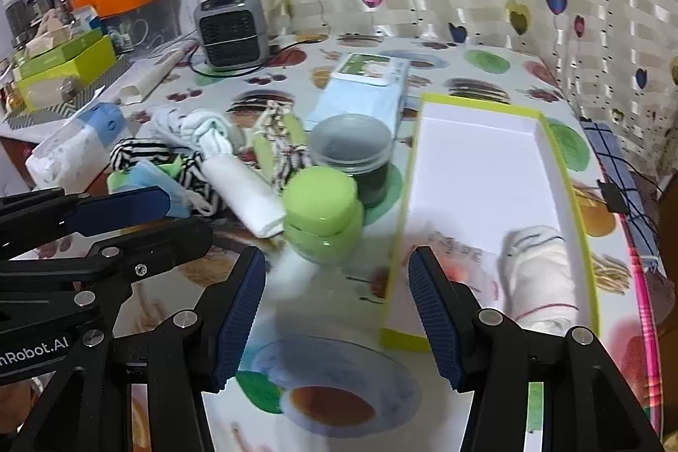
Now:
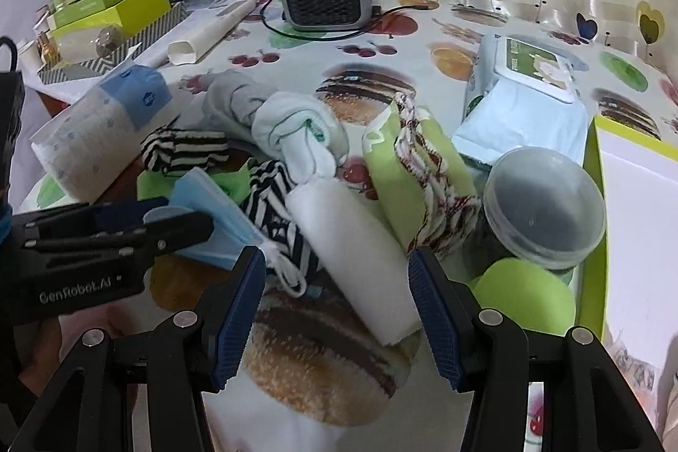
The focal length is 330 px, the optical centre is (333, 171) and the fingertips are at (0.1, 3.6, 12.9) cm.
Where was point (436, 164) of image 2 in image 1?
[280, 131]
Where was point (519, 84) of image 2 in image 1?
[343, 80]
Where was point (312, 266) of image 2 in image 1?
[220, 205]
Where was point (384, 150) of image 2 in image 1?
[261, 136]
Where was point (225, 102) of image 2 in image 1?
[164, 122]
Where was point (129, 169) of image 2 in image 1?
[101, 174]
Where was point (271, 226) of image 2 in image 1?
[194, 187]
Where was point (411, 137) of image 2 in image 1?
[270, 122]
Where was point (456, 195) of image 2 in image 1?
[290, 144]
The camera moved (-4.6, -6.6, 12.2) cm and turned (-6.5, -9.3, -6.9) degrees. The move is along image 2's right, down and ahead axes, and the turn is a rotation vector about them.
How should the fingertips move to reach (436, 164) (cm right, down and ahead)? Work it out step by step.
Match in image 1: (280, 131)
Lens distortion: small
Corrected for the turn = (280, 131) rotated by (6.5, 9.3, 6.9) degrees = (341, 90)
Disparity in x = 341 - 436 = -95 px
Pixels from centre = 341 - 333 = 8 px
Depth = (focal length × move right - pixels from centre × move ahead) / disparity = (330 × (-4.6) - 8 × 12.2) / (-95) = (-1518 - 97.6) / (-95) = -1615.6 / (-95) = 17.0 cm
Right of the camera ≈ 5.5 cm
Down from the camera ≈ -0.3 cm
Offset = (right, down, depth) - fingertips = (5.5, -0.3, 17.0) - (0.1, 3.6, 12.9) = (5.4, -3.9, 4.1) cm
Between the fingers? no
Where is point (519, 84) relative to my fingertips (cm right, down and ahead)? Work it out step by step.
Match in image 1: (343, 80)
Lens distortion: too large to triangulate
Depth by eye ≈ 18.6 cm
Right of the camera ≈ 12.1 cm
Down from the camera ≈ -5.7 cm
Offset = (right, down, depth) - fingertips = (12.1, -5.7, 18.6) - (0.1, 3.6, 12.9) = (12.0, -9.3, 5.7) cm
Between the fingers? no
